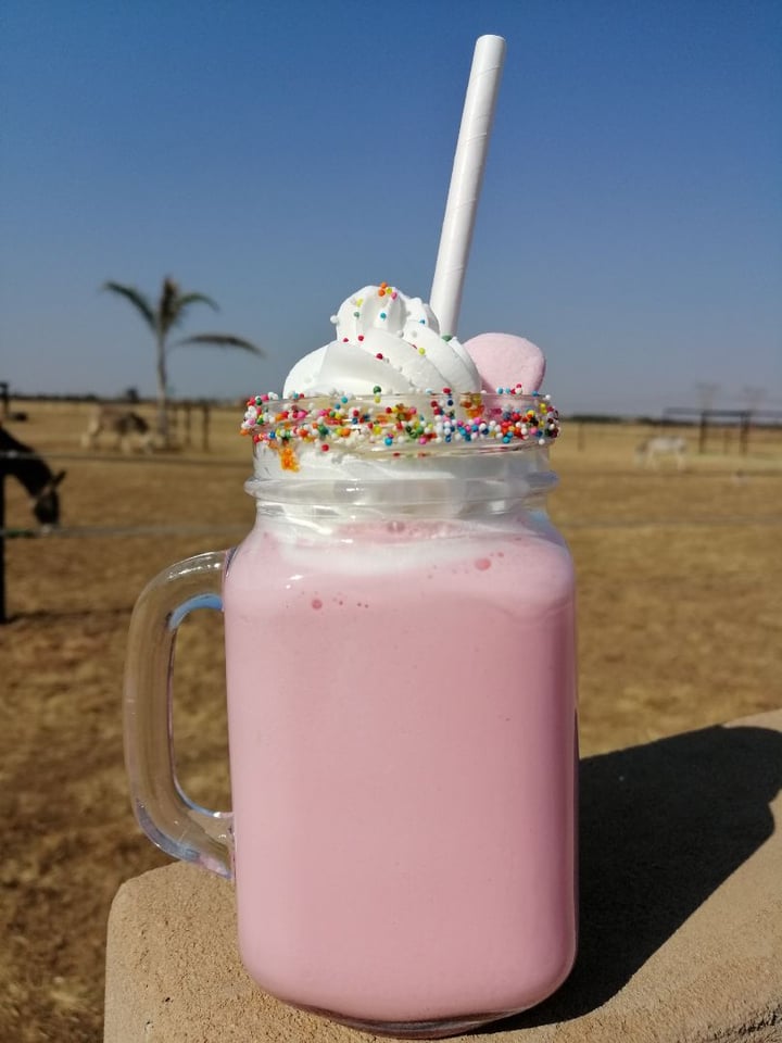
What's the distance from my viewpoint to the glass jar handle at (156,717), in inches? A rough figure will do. 13in
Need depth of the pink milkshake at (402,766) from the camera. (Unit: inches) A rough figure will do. 11in
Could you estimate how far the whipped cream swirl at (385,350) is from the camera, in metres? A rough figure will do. 0.29m
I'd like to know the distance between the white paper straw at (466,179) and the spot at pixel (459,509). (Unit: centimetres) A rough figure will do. 8cm
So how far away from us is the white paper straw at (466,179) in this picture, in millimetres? 313mm
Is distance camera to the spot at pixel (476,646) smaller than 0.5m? yes
